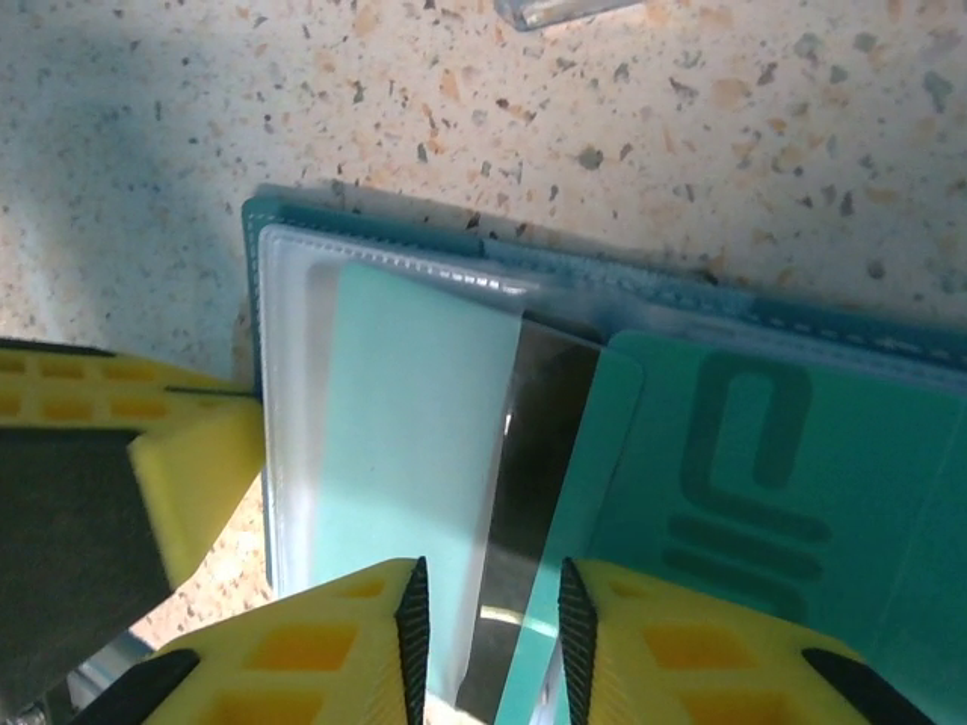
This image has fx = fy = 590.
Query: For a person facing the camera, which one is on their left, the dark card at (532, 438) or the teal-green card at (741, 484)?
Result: the teal-green card
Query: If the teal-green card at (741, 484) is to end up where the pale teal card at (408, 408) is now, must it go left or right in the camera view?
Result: left
